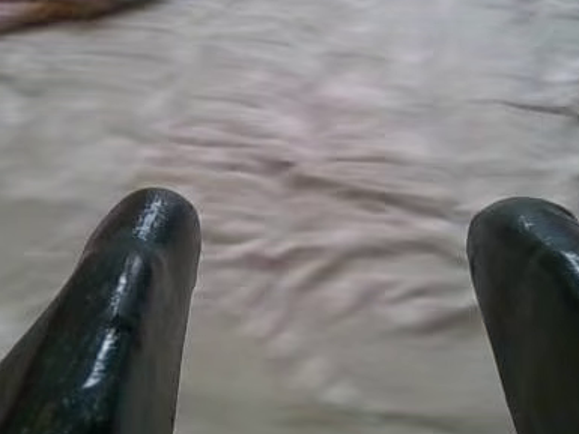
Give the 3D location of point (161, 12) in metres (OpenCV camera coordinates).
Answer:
(-0.170, -0.270, 0.779)

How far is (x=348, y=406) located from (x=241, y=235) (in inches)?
6.46

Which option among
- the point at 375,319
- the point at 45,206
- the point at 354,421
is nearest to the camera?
the point at 354,421

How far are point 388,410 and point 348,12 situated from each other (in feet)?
1.989

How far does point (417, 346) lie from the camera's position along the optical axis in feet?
1.348

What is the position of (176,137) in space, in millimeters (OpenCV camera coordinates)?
(-109, -76, 571)

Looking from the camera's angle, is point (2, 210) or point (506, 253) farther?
point (2, 210)

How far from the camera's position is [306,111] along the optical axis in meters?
0.624

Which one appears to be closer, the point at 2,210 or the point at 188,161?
the point at 2,210

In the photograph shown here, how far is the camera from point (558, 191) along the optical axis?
552 mm

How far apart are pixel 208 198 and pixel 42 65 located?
0.287m

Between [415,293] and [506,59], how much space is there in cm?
44.2

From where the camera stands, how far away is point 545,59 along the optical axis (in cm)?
76.3

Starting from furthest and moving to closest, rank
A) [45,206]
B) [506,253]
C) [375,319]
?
1. [45,206]
2. [375,319]
3. [506,253]

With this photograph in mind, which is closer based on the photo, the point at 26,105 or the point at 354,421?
the point at 354,421

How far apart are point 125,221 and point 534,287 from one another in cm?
5.7

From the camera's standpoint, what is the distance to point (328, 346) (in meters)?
0.406

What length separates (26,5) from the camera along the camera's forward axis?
70.0 cm

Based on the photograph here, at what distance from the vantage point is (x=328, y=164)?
560 mm

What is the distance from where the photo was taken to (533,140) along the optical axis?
61.5 cm

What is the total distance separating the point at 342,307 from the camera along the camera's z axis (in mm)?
432

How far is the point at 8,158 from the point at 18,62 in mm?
177

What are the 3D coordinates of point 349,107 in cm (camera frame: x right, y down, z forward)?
(6.3, -11.8, 63.8)
